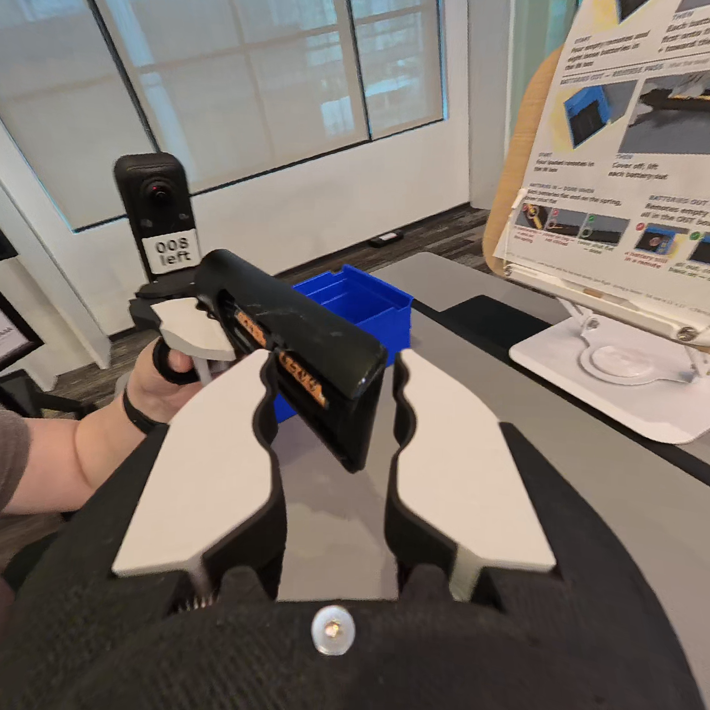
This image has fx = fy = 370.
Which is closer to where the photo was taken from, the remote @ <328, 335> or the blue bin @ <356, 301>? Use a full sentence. Looking at the remote @ <328, 335> and the blue bin @ <356, 301>, what sits nearer the lens is the remote.
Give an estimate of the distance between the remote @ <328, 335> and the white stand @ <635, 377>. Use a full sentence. The segment joining the remote @ <328, 335> and the white stand @ <635, 377> has a length of 48.3 centimeters.
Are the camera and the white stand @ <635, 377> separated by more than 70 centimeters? no
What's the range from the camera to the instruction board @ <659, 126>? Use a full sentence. Looking through the camera, the instruction board @ <659, 126> is about 33.4 centimeters away.
